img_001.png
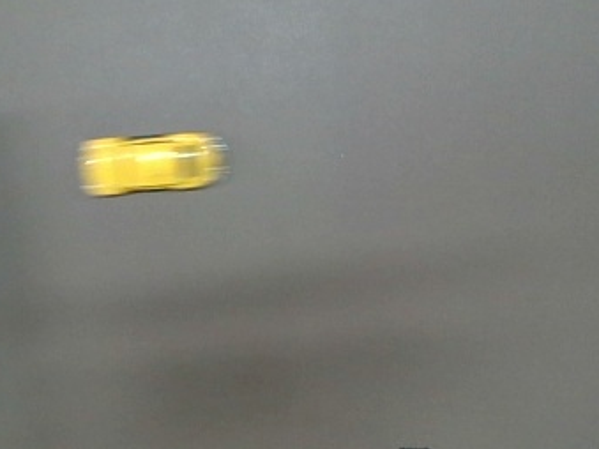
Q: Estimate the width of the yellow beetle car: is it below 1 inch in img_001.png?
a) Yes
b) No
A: b) No
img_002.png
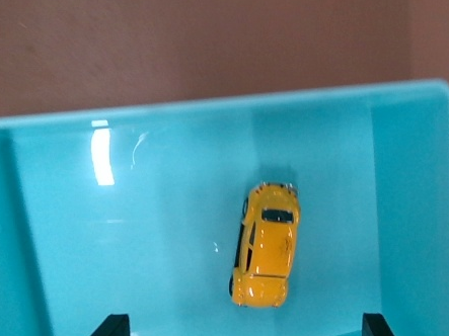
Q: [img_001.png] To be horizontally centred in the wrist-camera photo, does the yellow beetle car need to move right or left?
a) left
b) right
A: b) right
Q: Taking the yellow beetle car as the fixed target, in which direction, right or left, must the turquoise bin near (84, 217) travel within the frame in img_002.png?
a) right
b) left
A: a) right
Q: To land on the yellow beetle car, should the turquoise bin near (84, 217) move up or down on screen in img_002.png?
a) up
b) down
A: b) down
